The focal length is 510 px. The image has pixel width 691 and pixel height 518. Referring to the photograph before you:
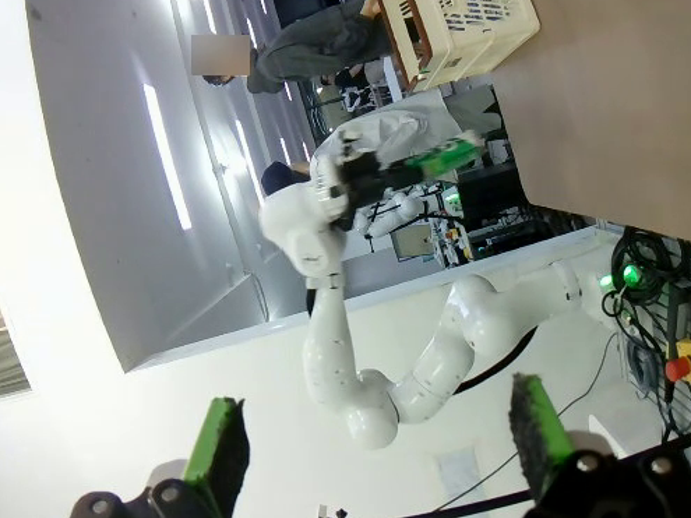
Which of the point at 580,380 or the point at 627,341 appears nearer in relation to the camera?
the point at 627,341

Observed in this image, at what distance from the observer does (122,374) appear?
2.207 m

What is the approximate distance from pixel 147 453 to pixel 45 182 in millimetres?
1398

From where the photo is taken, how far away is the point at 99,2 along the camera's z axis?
2.788m

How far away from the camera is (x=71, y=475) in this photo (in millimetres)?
2254

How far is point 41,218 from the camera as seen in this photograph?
2154 millimetres

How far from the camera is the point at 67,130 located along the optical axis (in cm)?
230.9

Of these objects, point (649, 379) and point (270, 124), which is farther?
point (270, 124)

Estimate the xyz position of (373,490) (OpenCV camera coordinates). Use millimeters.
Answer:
(108, 1003, 2015)

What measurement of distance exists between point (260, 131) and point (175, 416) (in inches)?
165.93

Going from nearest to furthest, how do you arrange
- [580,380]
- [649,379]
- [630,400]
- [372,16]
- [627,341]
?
[649,379] → [627,341] → [630,400] → [580,380] → [372,16]

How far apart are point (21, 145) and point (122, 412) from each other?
140.2 centimetres

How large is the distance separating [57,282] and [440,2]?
220.4cm

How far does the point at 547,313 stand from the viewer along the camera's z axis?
990 millimetres

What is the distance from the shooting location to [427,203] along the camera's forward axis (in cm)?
331.7

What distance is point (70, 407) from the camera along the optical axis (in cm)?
224.4

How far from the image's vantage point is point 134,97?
316.3cm

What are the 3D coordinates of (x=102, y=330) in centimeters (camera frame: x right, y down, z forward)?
(-117.1, 33.8, 221.0)

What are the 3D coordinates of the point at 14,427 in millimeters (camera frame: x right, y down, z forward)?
(-1864, 930, 2271)

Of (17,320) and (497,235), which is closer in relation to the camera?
(17,320)

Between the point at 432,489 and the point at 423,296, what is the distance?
0.871m

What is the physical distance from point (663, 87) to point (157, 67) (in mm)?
3901

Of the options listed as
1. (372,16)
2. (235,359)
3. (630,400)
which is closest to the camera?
(630,400)
